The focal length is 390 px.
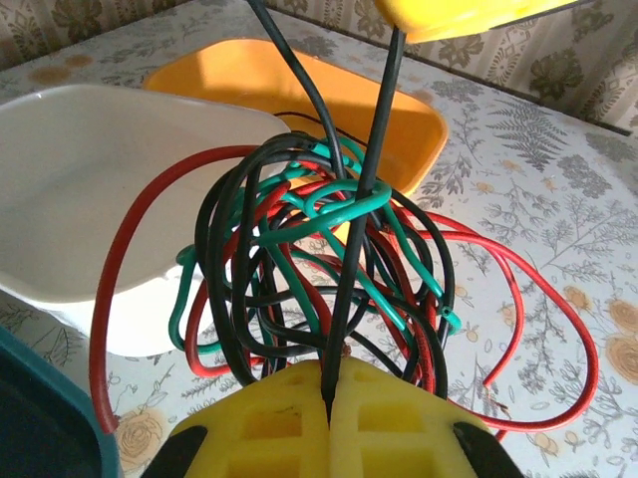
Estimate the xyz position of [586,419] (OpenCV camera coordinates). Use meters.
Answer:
(0.170, 0.116, 0.247)

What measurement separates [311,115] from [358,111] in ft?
0.184

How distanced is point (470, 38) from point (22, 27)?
0.568m

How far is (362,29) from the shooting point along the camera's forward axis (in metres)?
0.626

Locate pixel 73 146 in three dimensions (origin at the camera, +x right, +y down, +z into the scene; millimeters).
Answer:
(-195, -73, 301)

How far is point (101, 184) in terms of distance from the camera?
301 millimetres

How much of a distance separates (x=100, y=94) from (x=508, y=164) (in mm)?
391

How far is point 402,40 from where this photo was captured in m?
0.083

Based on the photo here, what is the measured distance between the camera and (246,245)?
0.320 feet

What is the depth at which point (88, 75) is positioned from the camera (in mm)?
432

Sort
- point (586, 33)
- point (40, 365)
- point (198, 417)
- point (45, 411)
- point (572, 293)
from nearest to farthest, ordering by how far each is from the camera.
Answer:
1. point (198, 417)
2. point (40, 365)
3. point (45, 411)
4. point (572, 293)
5. point (586, 33)

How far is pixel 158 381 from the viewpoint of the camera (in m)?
0.230

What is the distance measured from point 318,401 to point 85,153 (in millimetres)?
315

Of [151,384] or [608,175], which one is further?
[608,175]

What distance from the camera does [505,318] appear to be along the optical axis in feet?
0.951

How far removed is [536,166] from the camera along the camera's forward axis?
423mm

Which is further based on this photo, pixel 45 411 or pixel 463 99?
pixel 463 99

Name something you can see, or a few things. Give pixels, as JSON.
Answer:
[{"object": "black strand", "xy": [354, 249]}]
